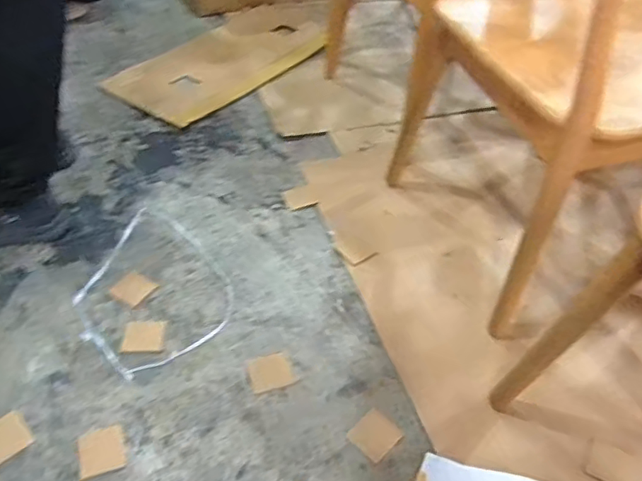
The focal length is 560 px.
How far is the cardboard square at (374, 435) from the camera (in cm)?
86.5
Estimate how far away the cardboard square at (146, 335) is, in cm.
97.6
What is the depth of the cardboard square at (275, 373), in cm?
94.6
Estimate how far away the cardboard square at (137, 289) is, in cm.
105.3
